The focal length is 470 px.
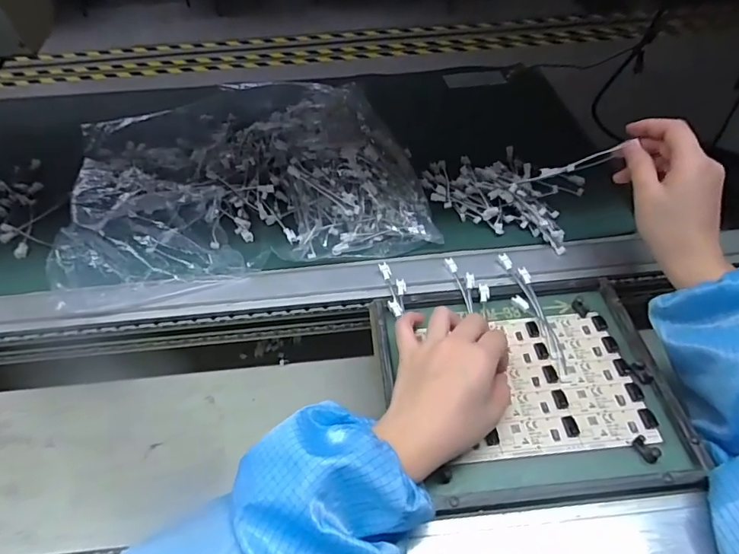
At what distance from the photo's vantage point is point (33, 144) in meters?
0.656

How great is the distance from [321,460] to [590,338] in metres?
0.287

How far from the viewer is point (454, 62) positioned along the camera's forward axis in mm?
2080

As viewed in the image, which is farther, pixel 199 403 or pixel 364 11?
pixel 364 11

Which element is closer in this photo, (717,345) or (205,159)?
(717,345)

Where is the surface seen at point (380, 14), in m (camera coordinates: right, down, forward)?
(0.062, -1.444, 2.567)

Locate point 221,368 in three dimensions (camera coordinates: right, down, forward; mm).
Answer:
(-176, 108, 551)

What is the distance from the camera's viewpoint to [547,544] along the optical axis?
512 millimetres

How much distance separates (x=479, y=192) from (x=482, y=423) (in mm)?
285

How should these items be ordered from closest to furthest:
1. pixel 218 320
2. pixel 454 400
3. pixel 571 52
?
1. pixel 454 400
2. pixel 218 320
3. pixel 571 52

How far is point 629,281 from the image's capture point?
1.574 feet

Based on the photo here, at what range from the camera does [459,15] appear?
2.520 meters

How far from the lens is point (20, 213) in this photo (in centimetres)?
57.0

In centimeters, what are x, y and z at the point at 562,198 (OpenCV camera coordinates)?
(23.0, -9.3, 55.6)

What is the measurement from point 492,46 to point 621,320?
6.505ft

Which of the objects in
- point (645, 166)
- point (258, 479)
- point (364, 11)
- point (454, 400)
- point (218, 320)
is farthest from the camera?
point (364, 11)

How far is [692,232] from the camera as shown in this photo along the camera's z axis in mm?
364

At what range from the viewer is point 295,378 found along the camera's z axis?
526 mm

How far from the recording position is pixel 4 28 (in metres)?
0.508

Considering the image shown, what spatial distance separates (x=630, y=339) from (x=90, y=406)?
22.34 inches

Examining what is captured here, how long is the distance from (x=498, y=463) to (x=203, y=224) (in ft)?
1.276

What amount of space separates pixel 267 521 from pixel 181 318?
258 millimetres
